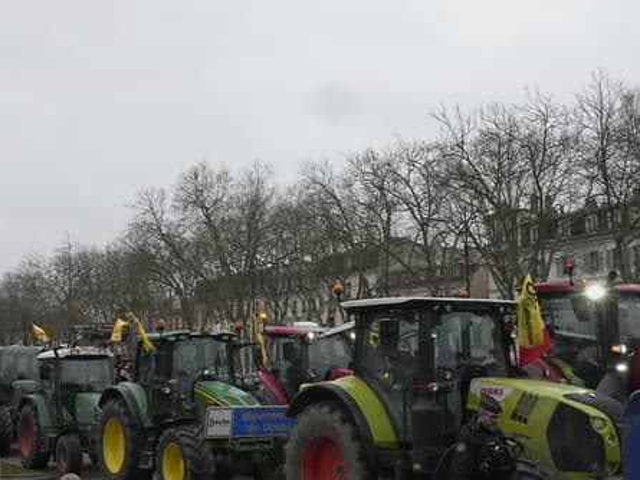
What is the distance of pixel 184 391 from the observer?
12.6 metres

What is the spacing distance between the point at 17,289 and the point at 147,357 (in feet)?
209

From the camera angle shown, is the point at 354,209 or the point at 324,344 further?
the point at 354,209

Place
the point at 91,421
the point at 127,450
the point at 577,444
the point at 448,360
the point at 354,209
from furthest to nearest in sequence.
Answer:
the point at 354,209, the point at 91,421, the point at 127,450, the point at 448,360, the point at 577,444

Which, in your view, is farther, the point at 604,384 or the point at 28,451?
the point at 28,451

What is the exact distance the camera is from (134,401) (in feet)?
41.3

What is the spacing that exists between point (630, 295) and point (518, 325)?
383 cm

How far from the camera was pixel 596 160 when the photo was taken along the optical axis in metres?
31.0

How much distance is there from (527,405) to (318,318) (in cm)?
3833

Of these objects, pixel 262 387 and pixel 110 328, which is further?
pixel 110 328

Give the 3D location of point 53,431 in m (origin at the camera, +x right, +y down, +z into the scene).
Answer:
(-5.19, 3.74, 15.37)

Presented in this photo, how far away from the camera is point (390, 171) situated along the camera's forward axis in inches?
1510

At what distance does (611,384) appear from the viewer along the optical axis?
32.2 ft

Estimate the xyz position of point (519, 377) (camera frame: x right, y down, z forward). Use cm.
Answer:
(207, 143, 832)

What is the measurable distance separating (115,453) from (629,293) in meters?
8.31

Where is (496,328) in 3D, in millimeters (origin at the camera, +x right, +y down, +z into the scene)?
(1854, 933, 8432)

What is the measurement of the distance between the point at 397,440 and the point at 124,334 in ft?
27.8

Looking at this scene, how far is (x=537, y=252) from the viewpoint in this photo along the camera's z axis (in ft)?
106

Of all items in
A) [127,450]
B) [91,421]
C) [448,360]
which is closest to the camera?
[448,360]

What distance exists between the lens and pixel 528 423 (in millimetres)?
7012

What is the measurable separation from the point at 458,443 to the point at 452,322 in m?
1.91

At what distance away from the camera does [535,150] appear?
3280 cm

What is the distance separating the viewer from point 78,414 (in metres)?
15.3
